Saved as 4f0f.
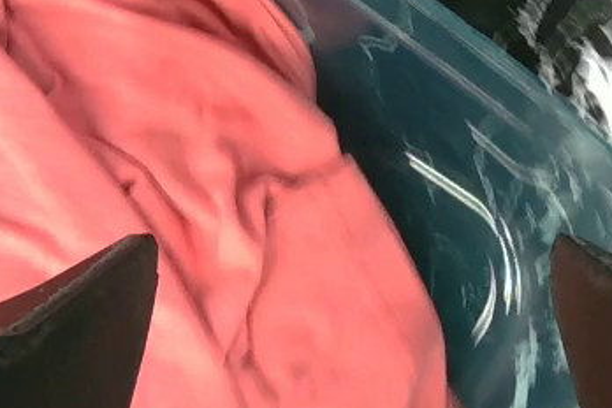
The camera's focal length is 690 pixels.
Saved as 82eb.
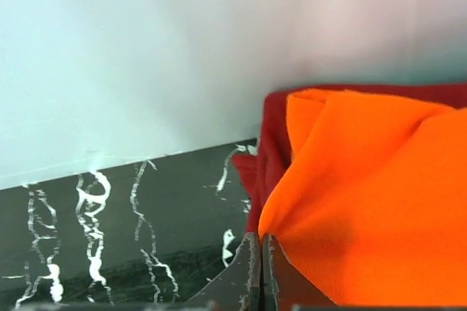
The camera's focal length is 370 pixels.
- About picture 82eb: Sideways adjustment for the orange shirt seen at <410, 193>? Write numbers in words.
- right by three inches
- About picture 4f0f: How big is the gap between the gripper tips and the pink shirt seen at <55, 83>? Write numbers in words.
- five inches
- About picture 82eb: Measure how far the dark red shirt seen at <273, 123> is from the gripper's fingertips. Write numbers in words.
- three inches
